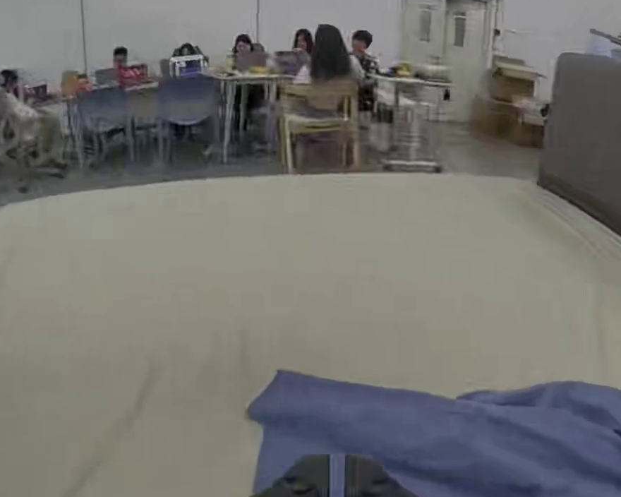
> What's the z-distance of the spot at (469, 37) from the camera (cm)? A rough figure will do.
565 cm
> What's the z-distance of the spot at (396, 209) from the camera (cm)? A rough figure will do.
105 cm
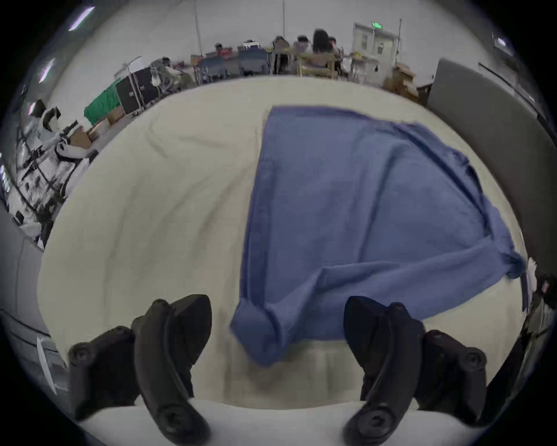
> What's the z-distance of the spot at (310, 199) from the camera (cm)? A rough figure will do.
19 cm
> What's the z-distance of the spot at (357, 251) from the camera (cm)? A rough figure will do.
16 cm
